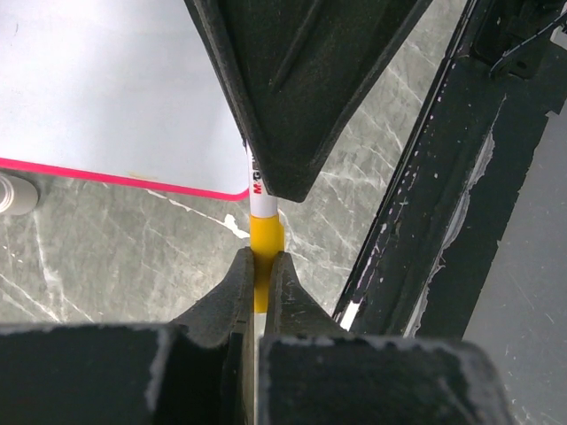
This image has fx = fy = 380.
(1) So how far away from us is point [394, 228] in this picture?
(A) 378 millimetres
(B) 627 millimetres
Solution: A
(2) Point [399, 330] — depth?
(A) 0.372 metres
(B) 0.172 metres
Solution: A
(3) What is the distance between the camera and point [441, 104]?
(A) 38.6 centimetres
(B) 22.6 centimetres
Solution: A
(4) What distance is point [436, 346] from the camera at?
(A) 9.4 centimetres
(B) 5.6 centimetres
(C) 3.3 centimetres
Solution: C
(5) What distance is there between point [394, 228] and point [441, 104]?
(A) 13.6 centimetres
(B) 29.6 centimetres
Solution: A
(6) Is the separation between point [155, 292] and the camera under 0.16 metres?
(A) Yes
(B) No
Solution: B
